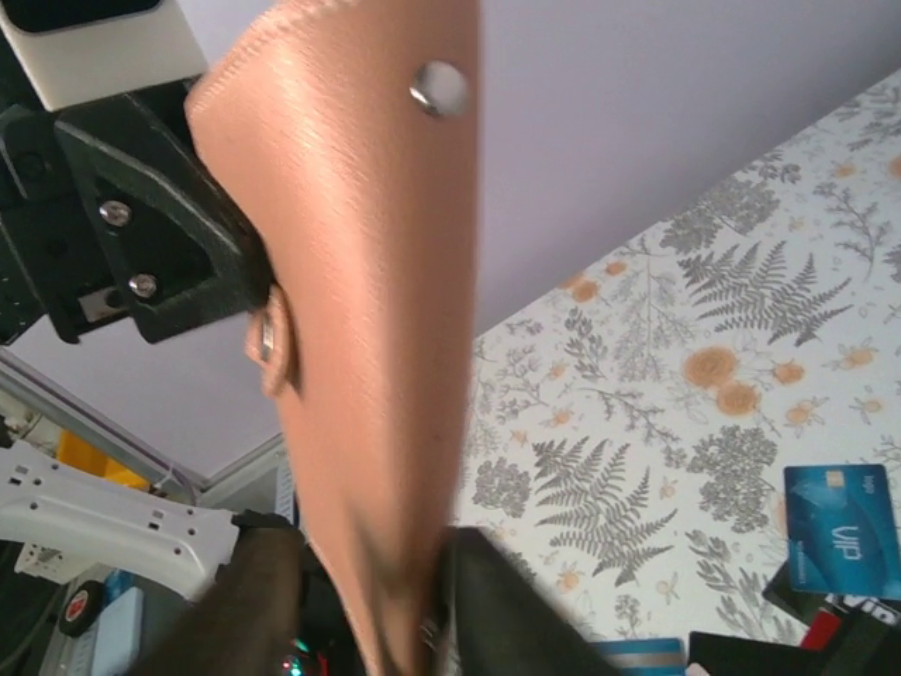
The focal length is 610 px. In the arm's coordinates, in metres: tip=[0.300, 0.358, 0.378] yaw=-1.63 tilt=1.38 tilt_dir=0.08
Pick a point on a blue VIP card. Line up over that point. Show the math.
Blue VIP card: pixel (846, 555)
Spot straight below the gripper: (378, 558)
Gap right in the image ≈ 0.085 m
Gap up in the image ≈ 0.153 m
Image right, in the arm's axes = (cos(yaw), sin(yaw)) = (cos(-1.63), sin(-1.63)) = (-0.059, -0.998)
Image up, in the arm's axes = (-sin(yaw), cos(yaw)) = (0.998, -0.059)
Move = gap right · image right + gap up · image up = 0.085 · (-0.059, -0.998) + 0.153 · (0.998, -0.059) = (0.148, -0.094) m
Target = tip + move = (0.300, 0.358) + (0.148, -0.094) = (0.448, 0.264) m
Distance to move = √(0.148² + (-0.094)²) = 0.175 m
Lined up before the move (within 0.02 m)? 0.175 ≥ 0.02, so no
